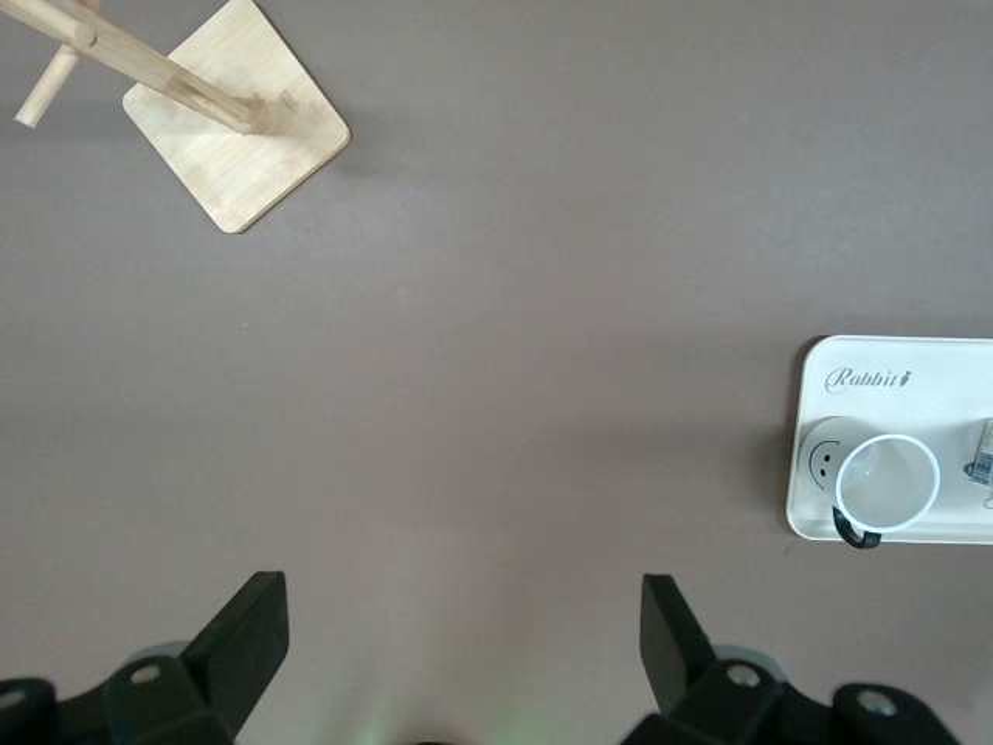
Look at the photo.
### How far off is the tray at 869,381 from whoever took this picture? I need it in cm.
61.8

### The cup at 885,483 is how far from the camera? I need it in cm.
60.1

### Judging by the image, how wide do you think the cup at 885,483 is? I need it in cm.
9.9

